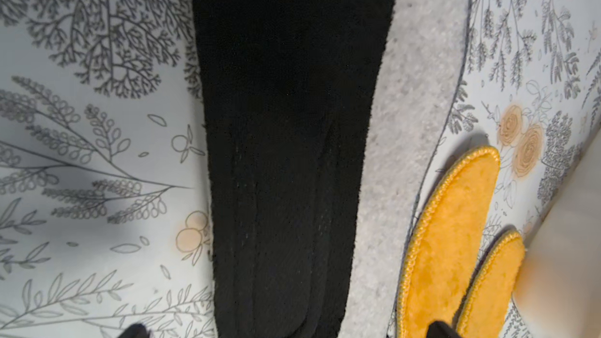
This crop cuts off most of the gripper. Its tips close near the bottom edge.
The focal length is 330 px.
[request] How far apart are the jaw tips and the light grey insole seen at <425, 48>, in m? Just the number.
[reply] 0.14
